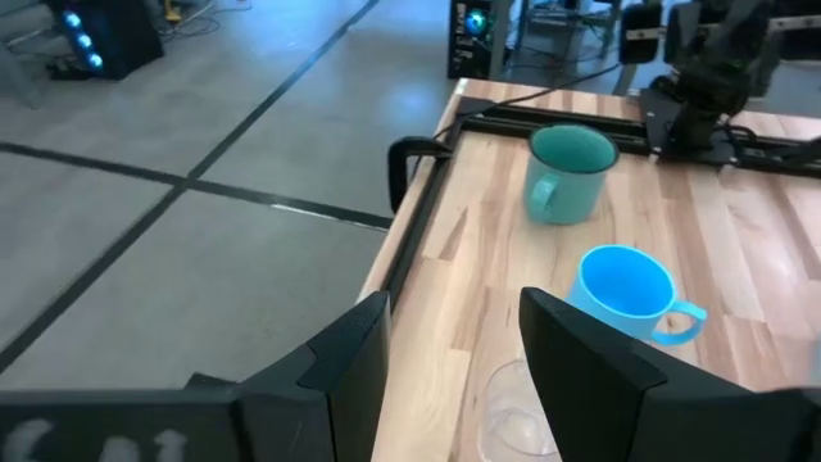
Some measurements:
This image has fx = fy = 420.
Question: Would cropping away the left half of the photo leave the blue mug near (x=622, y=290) in it?
Answer: Yes.

Question: Would a small move of the gripper to the camera's right take it farther from the blue mug?
Answer: No.

Question: If the hand sits mid-frame, which side of it, left or right, has less room to spare because of the handle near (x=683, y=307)?
Answer: Right.

